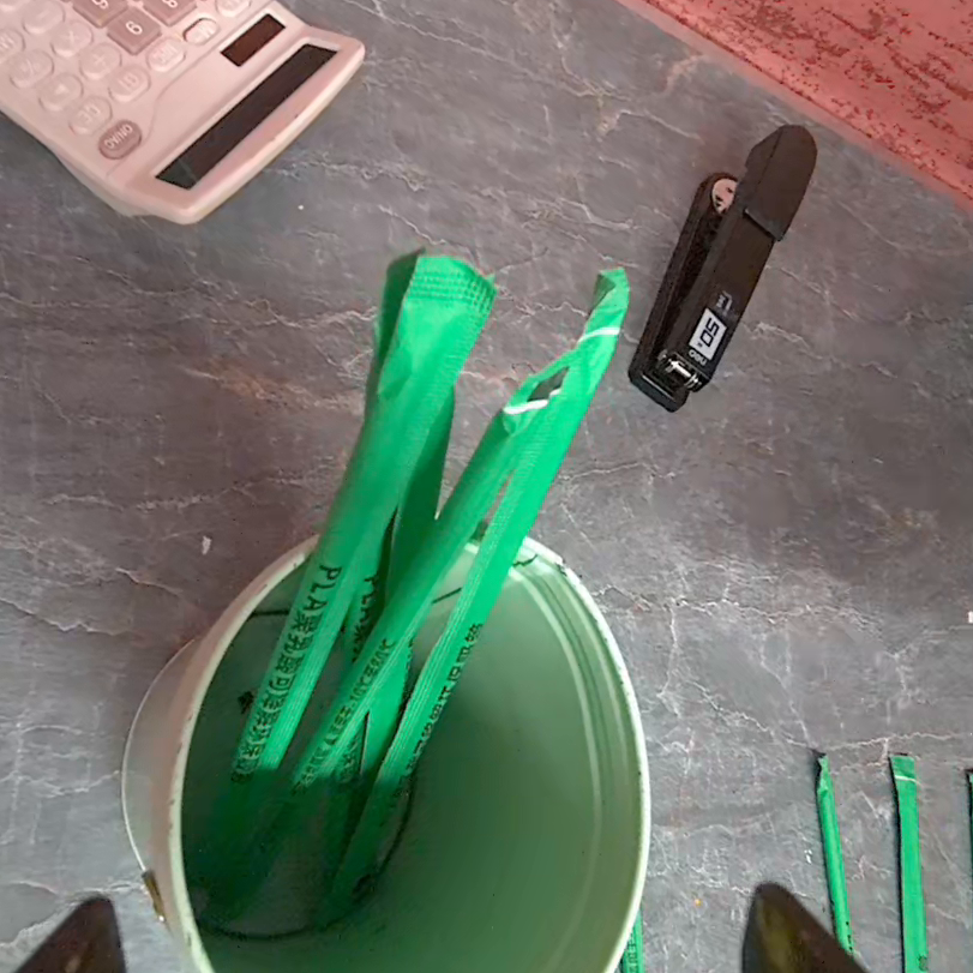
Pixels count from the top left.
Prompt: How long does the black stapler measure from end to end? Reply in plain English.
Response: In the real world, the longest dimension of the black stapler is about 14.9cm.

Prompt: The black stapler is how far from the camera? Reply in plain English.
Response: The black stapler sits 40.6cm from the camera.

